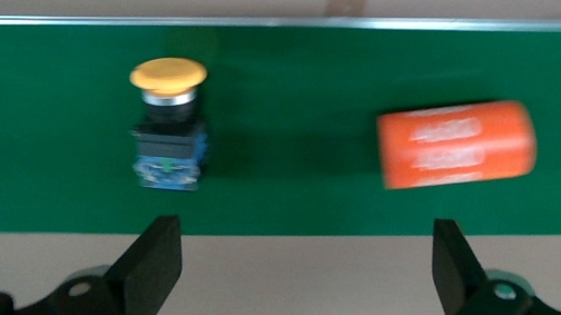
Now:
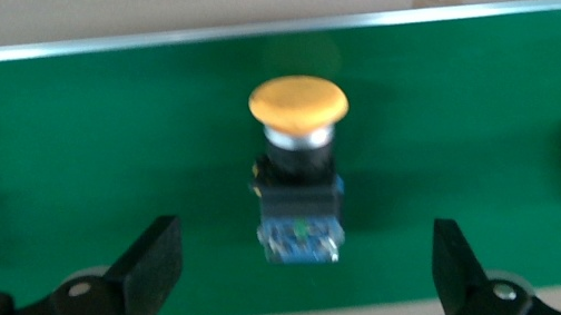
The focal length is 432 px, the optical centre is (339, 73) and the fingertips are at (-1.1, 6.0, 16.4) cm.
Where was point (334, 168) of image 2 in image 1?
[197, 126]
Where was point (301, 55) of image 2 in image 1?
[189, 43]
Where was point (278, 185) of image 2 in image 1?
[151, 132]
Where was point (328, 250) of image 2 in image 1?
[187, 183]
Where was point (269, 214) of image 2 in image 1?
[143, 153]
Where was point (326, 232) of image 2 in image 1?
[186, 169]
